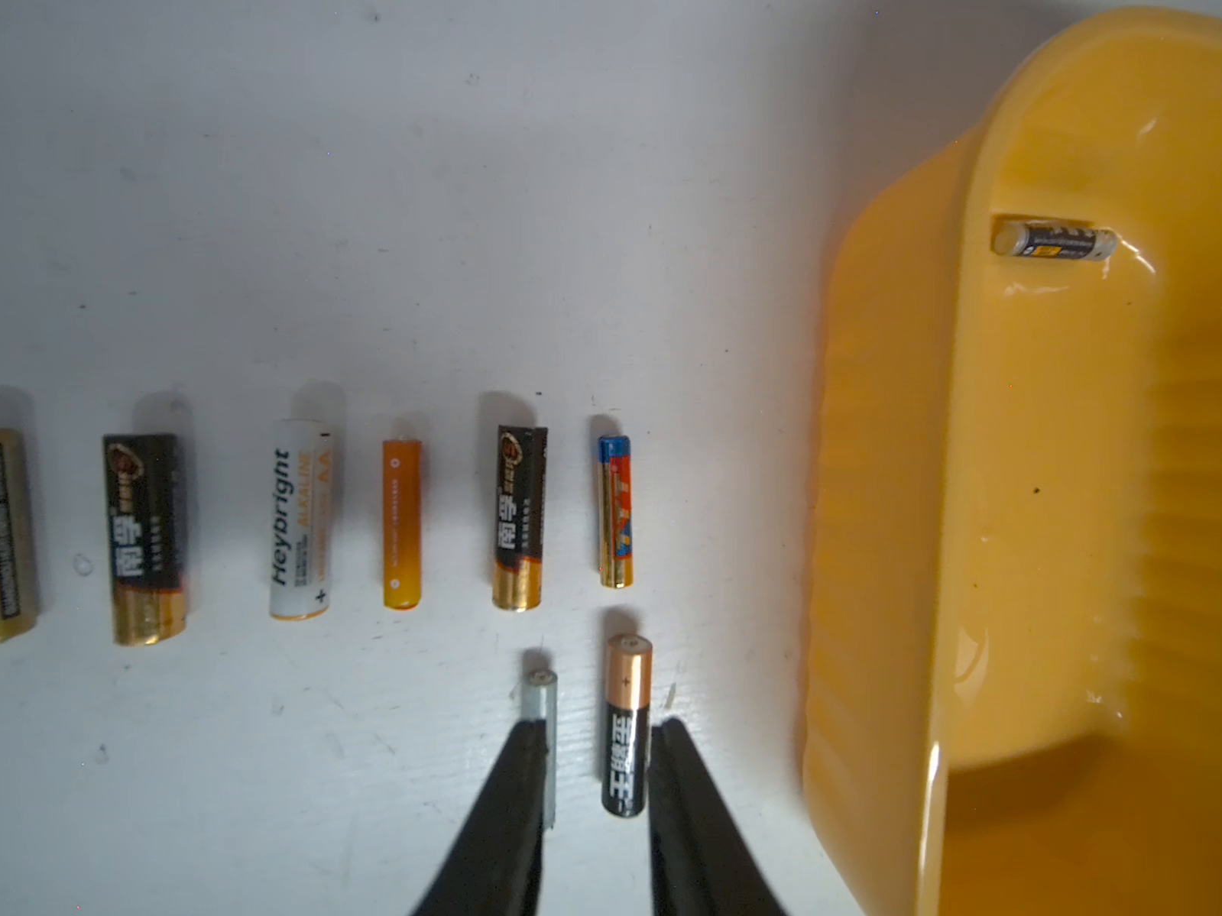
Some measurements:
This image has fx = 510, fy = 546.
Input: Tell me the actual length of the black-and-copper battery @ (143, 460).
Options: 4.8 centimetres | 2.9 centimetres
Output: 4.8 centimetres
